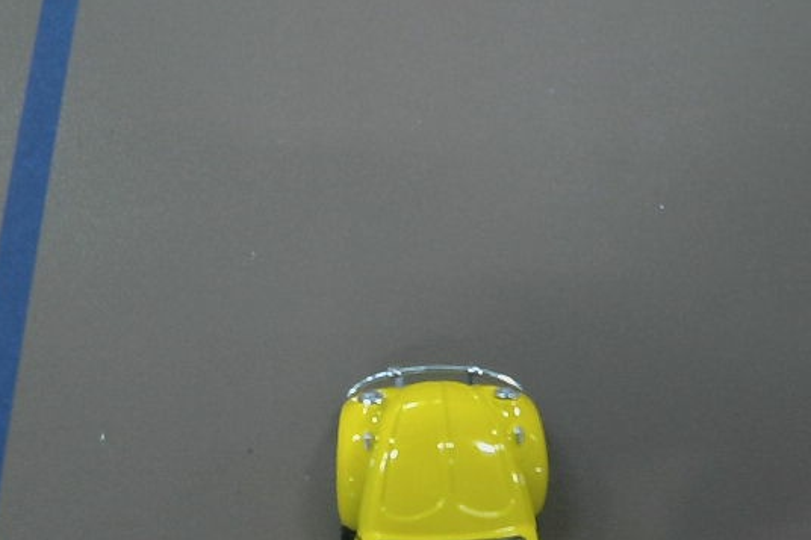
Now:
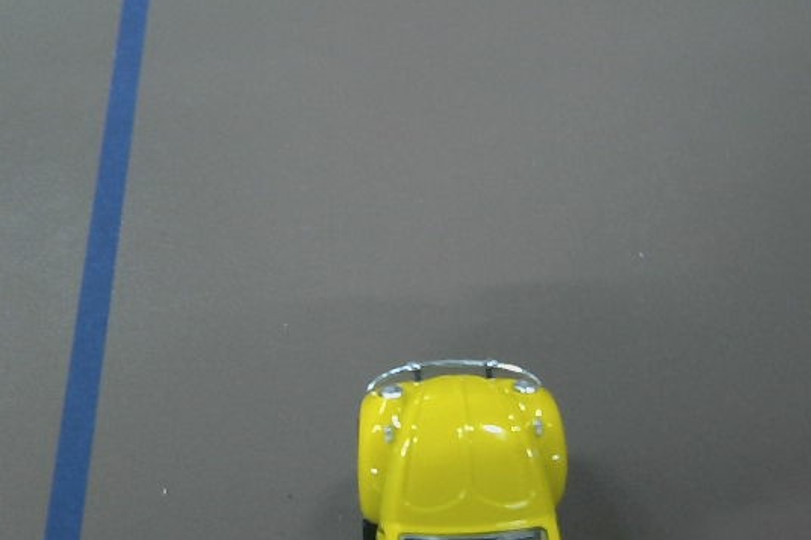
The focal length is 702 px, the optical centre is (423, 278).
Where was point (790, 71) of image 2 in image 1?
out of view
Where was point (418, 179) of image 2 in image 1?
[417, 97]
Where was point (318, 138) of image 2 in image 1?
[303, 35]
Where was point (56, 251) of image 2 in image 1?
out of view
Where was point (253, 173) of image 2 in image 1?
[223, 70]
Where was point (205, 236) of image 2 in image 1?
[161, 141]
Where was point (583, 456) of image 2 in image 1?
[578, 428]
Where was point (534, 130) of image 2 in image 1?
[553, 53]
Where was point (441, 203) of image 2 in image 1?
[441, 128]
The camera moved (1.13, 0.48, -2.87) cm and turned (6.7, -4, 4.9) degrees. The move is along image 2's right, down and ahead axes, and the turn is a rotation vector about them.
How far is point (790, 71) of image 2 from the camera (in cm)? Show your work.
In image 1: out of view, so can't triangulate
Estimated depth ≈ 25.8 cm
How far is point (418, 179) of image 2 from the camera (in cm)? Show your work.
In image 1: (417, 97)
Lens distortion: small
Without the rotation = (417, 97) rotated by (-6.7, 4, -4.9) degrees = (454, 181)
Parallax in x = 454 − 418 = 36 px
Pixels from centre = 454 − 423 = 31 px
Depth = (focal length × move right − pixels from centre × move ahead) ÷ parallax = (702 × 1.13 − 31 × (-2.87)) ÷ 36 = (793.26 − (-88.97)) ÷ 36 = 882.23 ÷ 36 = 24.5 cm
